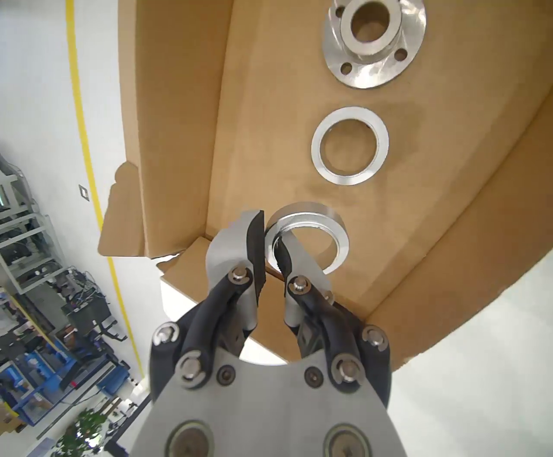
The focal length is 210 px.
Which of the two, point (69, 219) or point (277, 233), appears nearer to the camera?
point (277, 233)

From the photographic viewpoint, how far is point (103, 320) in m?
2.713

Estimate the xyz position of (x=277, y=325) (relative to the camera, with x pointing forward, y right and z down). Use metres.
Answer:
(0.190, 0.007, 0.087)

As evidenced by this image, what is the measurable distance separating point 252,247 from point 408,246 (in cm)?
12.0

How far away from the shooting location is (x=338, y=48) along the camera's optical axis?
11.6 centimetres

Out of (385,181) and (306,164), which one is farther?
(306,164)

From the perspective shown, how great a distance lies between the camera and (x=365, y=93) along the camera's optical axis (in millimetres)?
125

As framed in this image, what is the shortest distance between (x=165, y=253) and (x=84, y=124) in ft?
5.806

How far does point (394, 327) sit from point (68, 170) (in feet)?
8.056

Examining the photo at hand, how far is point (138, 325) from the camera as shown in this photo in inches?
100.89

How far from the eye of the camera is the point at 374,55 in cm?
10.6

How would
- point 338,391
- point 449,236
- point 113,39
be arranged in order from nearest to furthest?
point 338,391 → point 449,236 → point 113,39

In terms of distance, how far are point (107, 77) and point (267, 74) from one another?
4.927ft

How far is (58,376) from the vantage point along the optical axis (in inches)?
118.39

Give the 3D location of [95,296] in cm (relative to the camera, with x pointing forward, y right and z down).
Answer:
(259.6, -228.8, 84.7)

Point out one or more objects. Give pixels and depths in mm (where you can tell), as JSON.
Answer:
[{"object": "loose ring", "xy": [350, 145]}, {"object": "metal ring", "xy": [321, 213]}, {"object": "flange", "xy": [373, 42], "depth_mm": 101}]

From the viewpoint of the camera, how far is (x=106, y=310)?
272.2 centimetres

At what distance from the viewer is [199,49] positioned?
0.140 m
